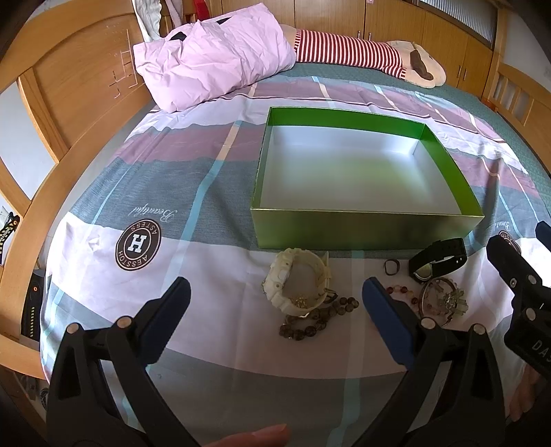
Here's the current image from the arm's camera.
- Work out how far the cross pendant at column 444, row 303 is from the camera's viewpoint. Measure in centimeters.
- Roughly 17.6 cm
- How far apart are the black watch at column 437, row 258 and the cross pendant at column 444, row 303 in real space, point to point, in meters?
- Roughly 0.069 m
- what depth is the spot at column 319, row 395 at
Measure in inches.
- Roughly 5.5 in
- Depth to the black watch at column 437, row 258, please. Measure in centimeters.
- Roughly 16.8 cm
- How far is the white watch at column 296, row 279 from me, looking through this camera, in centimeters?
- Roughly 21.5 cm
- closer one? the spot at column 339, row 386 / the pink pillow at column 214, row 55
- The spot at column 339, row 386
